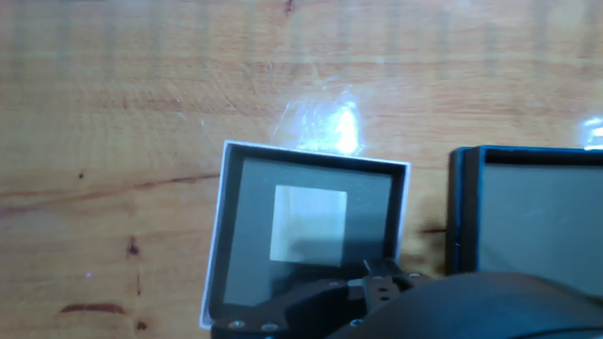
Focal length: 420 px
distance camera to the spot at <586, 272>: 38.8 cm
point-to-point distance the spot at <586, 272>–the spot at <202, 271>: 35.4 cm
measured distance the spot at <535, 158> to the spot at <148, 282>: 36.5 cm
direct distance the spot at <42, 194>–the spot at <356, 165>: 30.1 cm
